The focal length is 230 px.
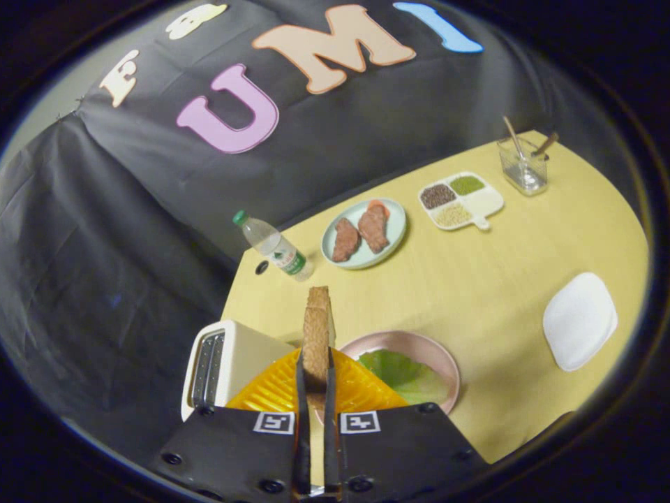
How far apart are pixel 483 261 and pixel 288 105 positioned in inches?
26.24

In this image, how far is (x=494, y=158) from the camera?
477 millimetres

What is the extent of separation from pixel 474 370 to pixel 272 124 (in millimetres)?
812

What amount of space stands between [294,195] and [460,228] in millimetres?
566

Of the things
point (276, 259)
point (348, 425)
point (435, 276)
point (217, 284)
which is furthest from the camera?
point (217, 284)

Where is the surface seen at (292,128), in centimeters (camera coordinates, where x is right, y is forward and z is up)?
(-12.4, 59.7, 43.4)

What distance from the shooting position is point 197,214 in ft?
2.554

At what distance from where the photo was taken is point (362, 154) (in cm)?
66.4

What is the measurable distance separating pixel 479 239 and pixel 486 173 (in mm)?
258

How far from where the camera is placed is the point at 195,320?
0.729 meters

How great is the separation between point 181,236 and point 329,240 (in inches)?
25.03

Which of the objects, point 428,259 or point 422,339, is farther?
point 428,259

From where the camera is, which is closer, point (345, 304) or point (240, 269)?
point (345, 304)

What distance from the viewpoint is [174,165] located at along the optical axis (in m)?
0.625

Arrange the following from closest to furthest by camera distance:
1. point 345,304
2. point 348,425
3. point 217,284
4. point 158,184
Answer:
point 348,425 → point 345,304 → point 158,184 → point 217,284

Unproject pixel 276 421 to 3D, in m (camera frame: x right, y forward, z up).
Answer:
(-0.020, 0.057, -0.069)

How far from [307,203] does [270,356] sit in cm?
63.4

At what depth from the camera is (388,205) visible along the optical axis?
1.757 ft

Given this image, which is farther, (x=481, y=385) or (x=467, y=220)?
(x=467, y=220)

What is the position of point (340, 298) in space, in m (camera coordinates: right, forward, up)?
(0.012, 0.442, -0.106)

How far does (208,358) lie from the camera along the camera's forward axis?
246mm

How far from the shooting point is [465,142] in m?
0.577

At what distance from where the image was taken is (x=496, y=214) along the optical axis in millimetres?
372
